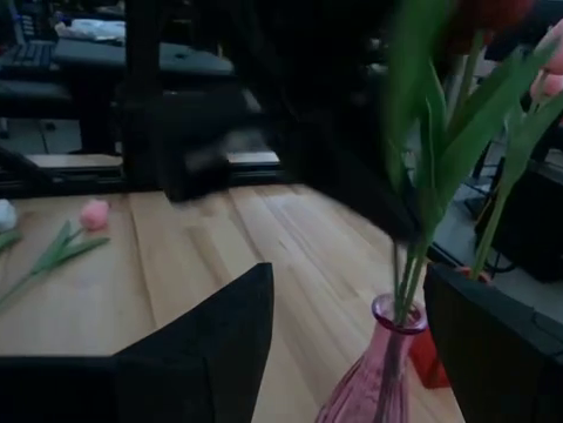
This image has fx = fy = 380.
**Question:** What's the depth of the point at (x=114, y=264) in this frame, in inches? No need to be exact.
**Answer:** 18 in, roughly.

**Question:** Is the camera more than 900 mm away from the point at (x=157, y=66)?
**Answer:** no

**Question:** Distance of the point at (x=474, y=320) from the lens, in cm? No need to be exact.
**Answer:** It's roughly 8 cm from the lens.

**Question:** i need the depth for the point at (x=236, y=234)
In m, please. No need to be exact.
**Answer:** It's 0.55 m away.

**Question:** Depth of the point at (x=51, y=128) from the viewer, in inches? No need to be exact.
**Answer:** It's roughly 36 in from the lens.

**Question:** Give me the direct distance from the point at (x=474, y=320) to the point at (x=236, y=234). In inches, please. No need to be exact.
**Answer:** I'd say 19 in.

